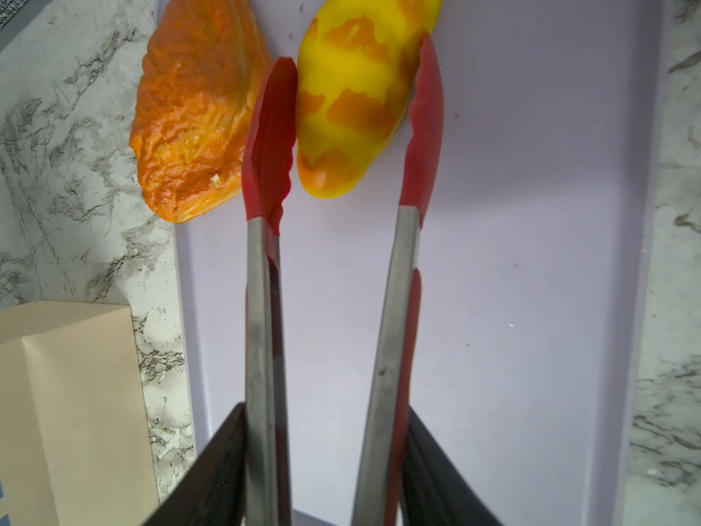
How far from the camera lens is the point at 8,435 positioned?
0.183 meters

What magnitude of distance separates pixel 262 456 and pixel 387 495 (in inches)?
1.25

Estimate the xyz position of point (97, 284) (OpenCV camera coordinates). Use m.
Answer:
(-0.247, 0.019, 0.266)

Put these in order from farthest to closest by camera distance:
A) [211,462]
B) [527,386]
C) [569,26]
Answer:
[527,386], [569,26], [211,462]

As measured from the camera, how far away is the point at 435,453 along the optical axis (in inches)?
2.95

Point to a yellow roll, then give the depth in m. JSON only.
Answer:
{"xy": [348, 105], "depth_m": 0.130}

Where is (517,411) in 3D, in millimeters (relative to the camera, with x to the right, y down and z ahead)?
(89, 75, 170)

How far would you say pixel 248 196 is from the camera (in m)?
0.094

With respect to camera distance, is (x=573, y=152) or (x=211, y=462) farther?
(x=573, y=152)

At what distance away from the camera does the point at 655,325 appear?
148 mm

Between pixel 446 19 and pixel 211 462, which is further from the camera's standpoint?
pixel 446 19

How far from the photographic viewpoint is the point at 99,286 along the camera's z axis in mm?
266

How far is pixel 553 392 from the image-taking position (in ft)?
0.535

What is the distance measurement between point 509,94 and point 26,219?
1.487ft

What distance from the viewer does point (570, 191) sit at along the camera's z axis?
0.148 meters

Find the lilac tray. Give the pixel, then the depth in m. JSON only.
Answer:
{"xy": [508, 273], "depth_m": 0.161}

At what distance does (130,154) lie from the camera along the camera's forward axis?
230mm

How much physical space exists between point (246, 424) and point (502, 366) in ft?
0.462
